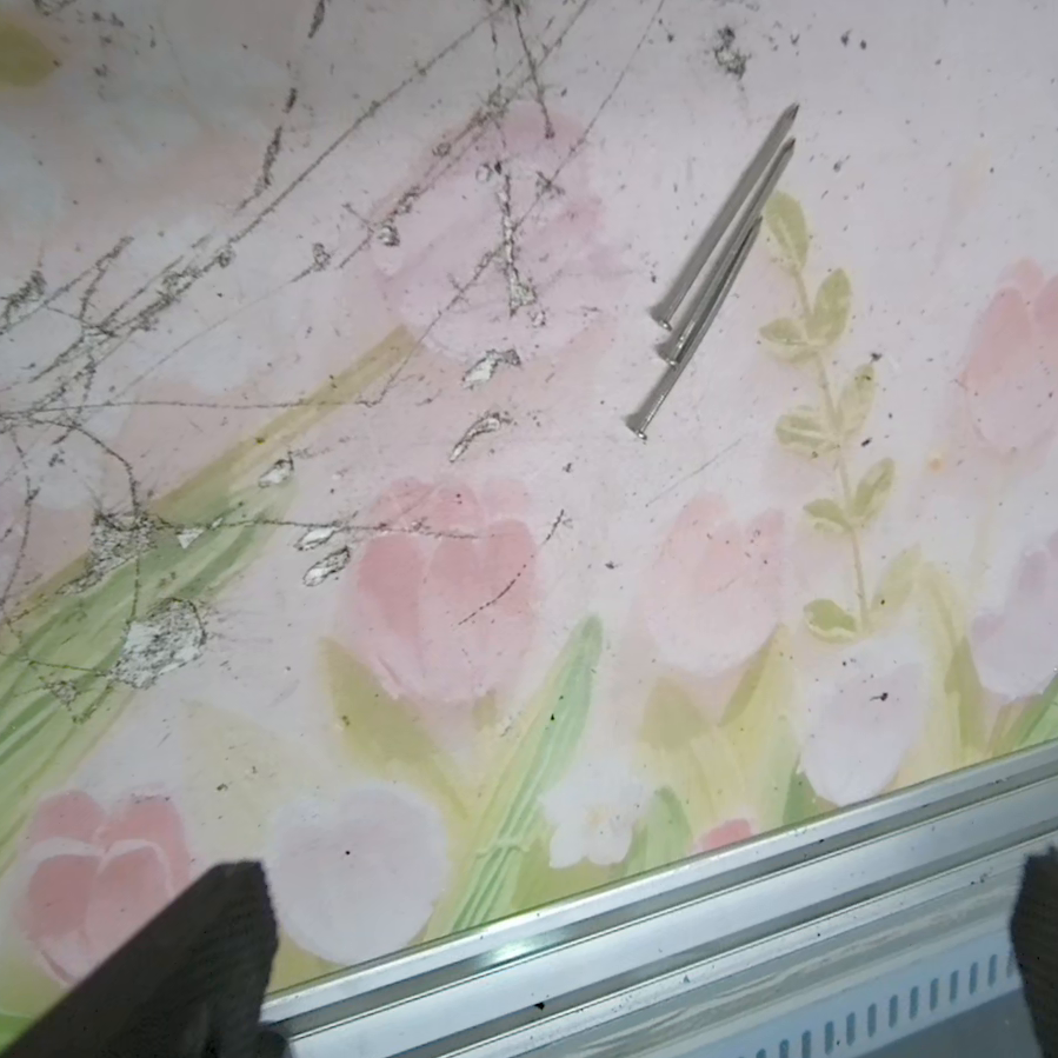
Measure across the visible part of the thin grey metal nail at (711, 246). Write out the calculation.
Physical size ≈ 7.0 cm
Edges: (660, 325), (790, 128)
Size in the image = √((790 - 660)² + (325 - 128)²) = 236 px
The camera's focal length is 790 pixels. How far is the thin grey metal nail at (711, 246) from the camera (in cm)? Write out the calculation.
Distance from the camera = focal length · physical size / size in the image = 790 · 7.0 / 236 = 23.4 cm
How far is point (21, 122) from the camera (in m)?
0.18
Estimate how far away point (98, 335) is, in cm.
20.1
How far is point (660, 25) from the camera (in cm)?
22.5
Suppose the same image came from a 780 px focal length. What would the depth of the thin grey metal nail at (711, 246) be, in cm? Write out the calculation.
Distance from the camera = focal length · physical size / size in the image = 780 · 7.0 / 236 = 23.1 cm
